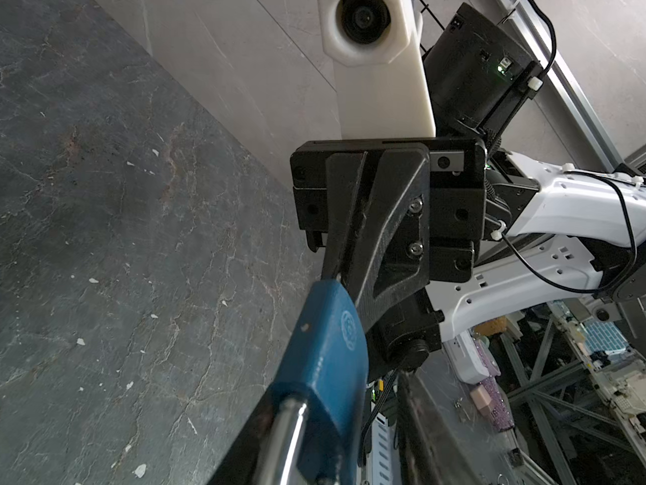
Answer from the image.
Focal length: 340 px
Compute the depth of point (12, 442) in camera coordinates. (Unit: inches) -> 8.7 inches
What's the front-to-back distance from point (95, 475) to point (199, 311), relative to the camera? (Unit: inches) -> 4.8 inches
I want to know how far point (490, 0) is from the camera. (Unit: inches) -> 19.0 inches
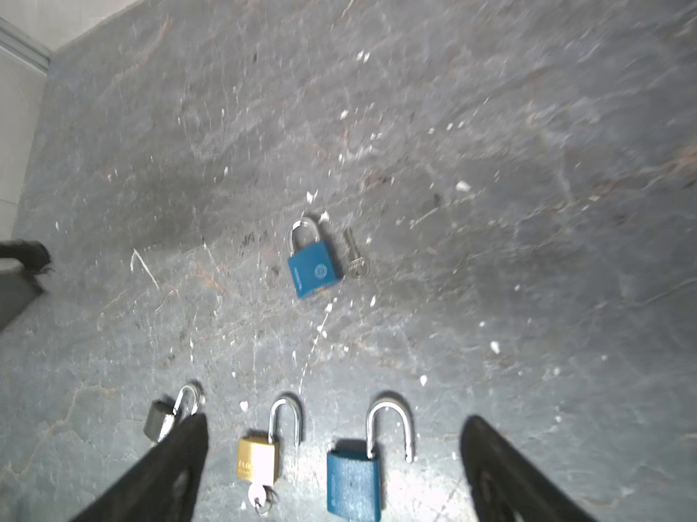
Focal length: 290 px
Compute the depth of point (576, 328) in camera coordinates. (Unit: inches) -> 7.0 inches
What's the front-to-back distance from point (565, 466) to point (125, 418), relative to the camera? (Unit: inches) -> 5.2 inches
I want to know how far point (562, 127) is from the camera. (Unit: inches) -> 7.8 inches
